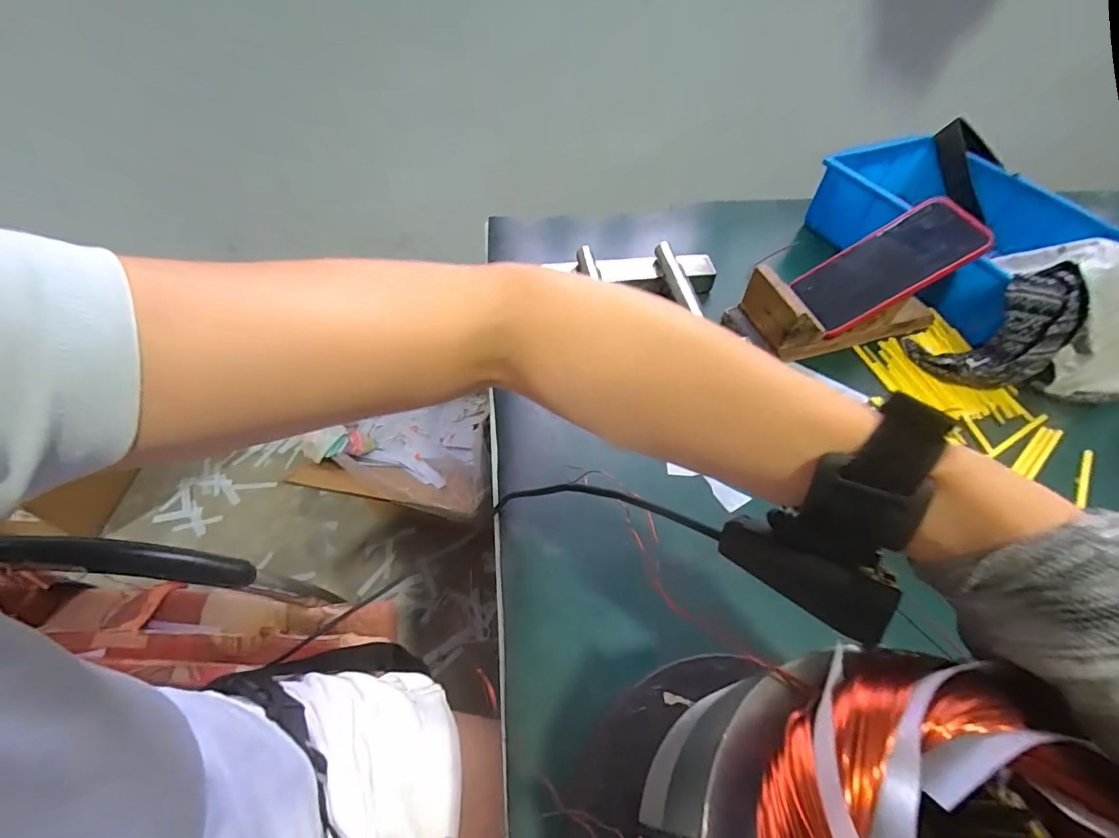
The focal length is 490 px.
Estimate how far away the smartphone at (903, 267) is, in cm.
49.4
